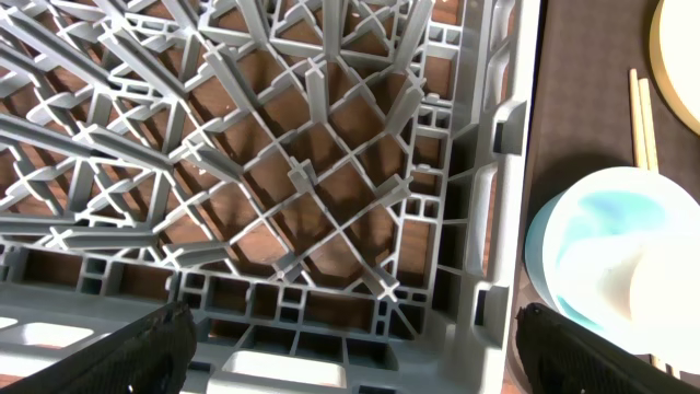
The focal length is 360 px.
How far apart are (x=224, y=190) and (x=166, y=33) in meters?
0.122

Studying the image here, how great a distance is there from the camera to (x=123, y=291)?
0.818 ft

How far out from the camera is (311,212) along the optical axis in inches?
10.38

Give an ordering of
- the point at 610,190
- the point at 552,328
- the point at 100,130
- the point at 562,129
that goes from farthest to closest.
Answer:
1. the point at 562,129
2. the point at 610,190
3. the point at 100,130
4. the point at 552,328

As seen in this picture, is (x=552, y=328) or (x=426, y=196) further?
(x=426, y=196)

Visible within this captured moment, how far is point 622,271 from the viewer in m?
0.191

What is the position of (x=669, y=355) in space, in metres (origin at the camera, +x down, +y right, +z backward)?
(0.080, 0.162, -0.180)

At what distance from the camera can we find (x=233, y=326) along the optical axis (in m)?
0.244

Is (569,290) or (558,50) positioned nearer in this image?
(569,290)

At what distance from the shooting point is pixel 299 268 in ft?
0.805

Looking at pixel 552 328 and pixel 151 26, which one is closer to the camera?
pixel 552 328

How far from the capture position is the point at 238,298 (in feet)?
0.834

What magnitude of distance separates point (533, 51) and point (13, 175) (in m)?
0.352

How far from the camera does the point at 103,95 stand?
0.836 feet

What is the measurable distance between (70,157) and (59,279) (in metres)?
0.087

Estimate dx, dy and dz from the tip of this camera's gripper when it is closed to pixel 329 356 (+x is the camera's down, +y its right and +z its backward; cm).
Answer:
(6.8, -1.4, -13.3)

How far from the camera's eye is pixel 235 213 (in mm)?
261

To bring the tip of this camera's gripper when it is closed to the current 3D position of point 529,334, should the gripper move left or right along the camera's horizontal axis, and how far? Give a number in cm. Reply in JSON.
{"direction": "right", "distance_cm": 4.6}

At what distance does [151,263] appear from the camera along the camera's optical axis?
9.49 inches

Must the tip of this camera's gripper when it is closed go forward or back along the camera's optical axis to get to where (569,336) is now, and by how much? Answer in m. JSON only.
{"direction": "back", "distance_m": 0.020}

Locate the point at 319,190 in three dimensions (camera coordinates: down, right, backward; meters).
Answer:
(-0.005, -0.024, -0.265)

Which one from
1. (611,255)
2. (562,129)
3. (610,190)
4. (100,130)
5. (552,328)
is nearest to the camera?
(552,328)

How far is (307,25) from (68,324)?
9.84 inches

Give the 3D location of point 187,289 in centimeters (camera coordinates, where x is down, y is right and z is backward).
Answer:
(6.3, -11.4, -24.3)

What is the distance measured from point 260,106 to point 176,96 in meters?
0.059

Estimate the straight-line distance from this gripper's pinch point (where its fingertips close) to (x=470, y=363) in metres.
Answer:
0.118
